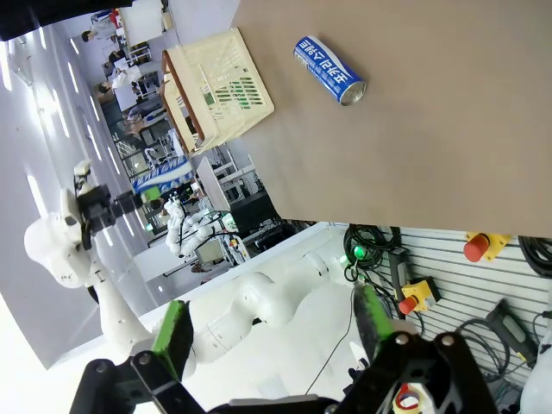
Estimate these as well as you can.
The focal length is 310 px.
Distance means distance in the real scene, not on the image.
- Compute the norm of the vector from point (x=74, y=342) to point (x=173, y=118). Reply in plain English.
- 2.40 m
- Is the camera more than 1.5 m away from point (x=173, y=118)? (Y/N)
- N
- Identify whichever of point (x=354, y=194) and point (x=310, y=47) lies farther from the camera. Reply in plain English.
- Point (x=354, y=194) is more distant.
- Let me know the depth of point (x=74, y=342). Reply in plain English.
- 2.19 m or so.
